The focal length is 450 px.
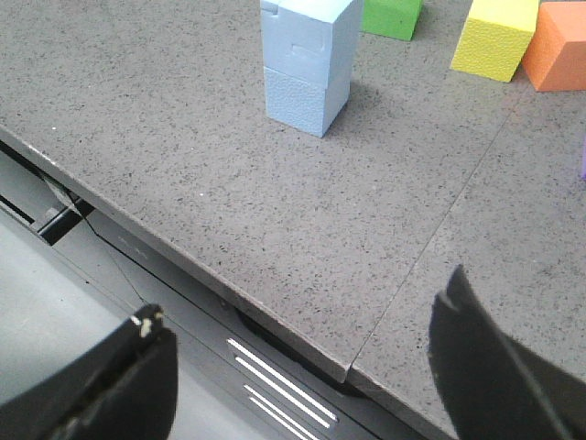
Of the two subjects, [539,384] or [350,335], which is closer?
[539,384]

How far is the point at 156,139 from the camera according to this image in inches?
16.44

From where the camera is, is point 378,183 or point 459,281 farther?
point 378,183

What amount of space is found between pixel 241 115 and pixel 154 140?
8.5cm

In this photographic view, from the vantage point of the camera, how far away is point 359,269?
34.4 cm

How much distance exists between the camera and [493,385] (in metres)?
0.083

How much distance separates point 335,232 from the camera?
36.2 cm

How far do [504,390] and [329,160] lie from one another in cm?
33.4

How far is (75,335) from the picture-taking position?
114.2 cm

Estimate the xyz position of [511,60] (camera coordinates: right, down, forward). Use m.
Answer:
(0.214, -0.144, 0.441)

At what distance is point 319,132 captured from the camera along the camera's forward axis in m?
0.414

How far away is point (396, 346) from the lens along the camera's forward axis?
0.311m

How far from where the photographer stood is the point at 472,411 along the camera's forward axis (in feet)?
0.301

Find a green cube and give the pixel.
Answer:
[393, 16]

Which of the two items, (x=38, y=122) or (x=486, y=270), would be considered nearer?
(x=486, y=270)

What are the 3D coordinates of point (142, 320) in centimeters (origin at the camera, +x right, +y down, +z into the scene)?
(-3.3, 2.5, 10.1)

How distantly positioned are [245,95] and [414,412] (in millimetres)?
316

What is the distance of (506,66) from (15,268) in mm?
1285
